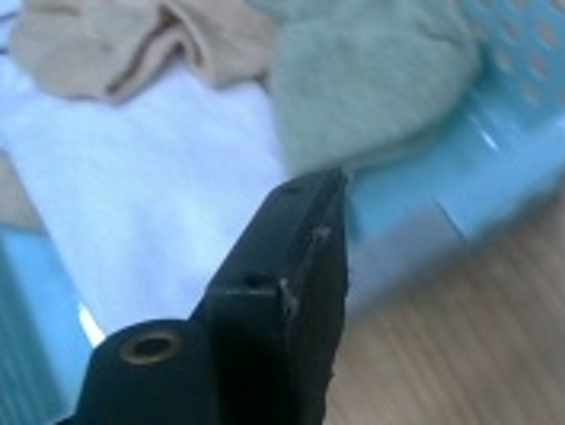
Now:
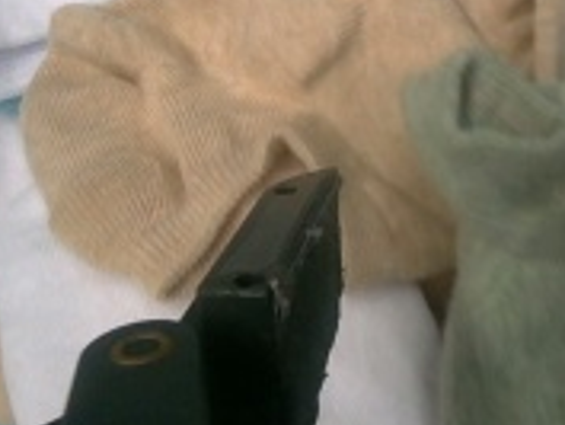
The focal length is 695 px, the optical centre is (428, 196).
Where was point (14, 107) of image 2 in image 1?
[1, 52]
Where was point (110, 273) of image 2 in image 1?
[73, 97]
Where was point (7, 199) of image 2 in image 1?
[5, 86]
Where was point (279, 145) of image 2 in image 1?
[164, 11]
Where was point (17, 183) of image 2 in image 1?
[10, 78]
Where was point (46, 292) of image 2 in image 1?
[36, 119]
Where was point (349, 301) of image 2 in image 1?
[220, 94]
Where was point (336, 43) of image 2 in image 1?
out of view
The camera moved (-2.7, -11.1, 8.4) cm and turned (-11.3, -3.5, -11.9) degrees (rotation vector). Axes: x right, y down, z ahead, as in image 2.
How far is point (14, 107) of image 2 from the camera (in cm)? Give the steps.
Match in image 1: (1, 52)
Lens distortion: small
With the camera's turn undone = (1, 52) rotated by (11.3, 3.5, 11.9) degrees = (82, -177)
Parallax in y = -177 − 107 = -284 px
Pixels from centre = -177 − 196 = -373 px
Depth = (focal length × move down − pixels from centre × move ahead) ÷ parallax = (695 × (-11.1) − (-373) × 8.4) ÷ (-284) = (-7714.5 − (-3133.2)) ÷ (-284) = -4581.3 ÷ (-284) = 16.1 cm
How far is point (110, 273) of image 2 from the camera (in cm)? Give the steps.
Match in image 1: (73, 97)
Lens distortion: small
With the camera's turn undone = (73, 97) rotated by (11.3, 3.5, 11.9) degrees = (149, -114)
Parallax in y = -114 − 273 = -387 px
Pixels from centre = -114 − 196 = -310 px
Depth = (focal length × move down − pixels from centre × move ahead) ÷ parallax = (695 × (-11.1) − (-310) × 8.4) ÷ (-387) = (-7714.5 − (-2604)) ÷ (-387) = -5110.5 ÷ (-387) = 13.2 cm
